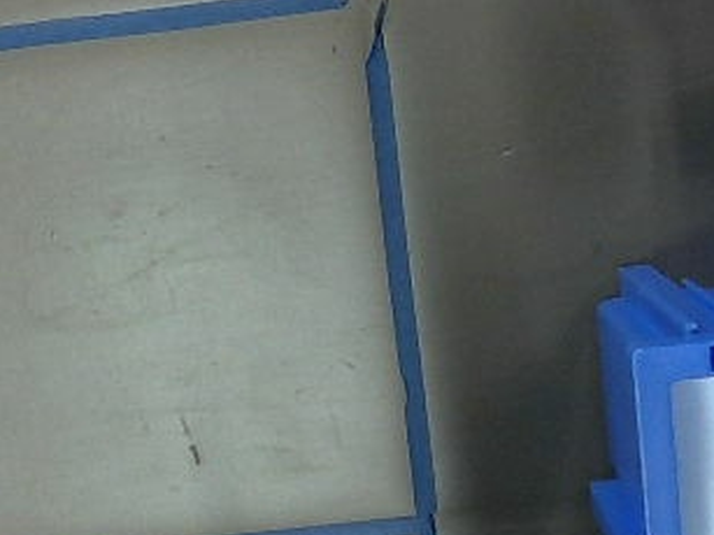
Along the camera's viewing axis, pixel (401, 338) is 479 mm out.
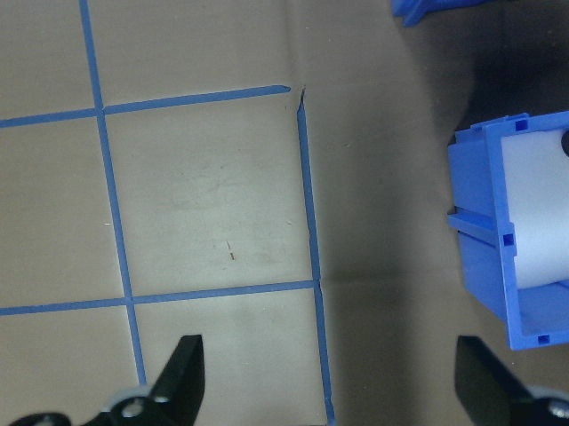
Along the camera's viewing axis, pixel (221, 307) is 519 mm out.
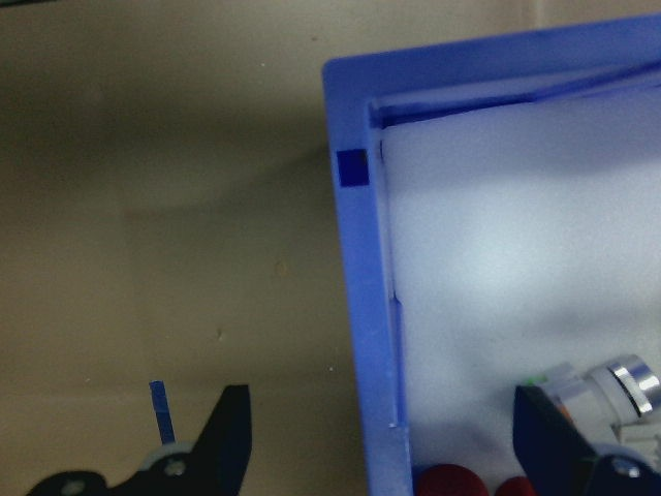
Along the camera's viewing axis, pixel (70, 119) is 278 mm out.
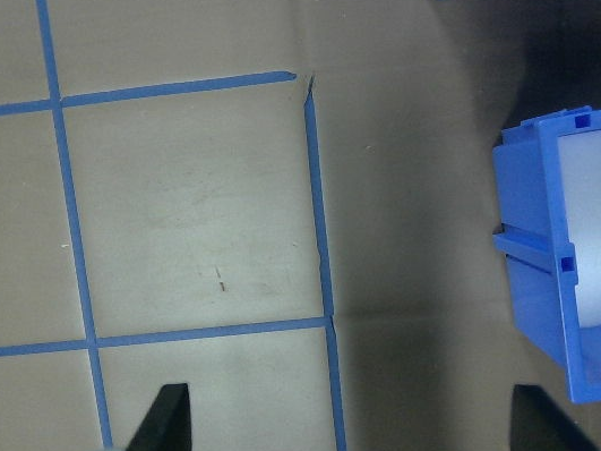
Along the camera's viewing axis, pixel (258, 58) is 490 mm out.
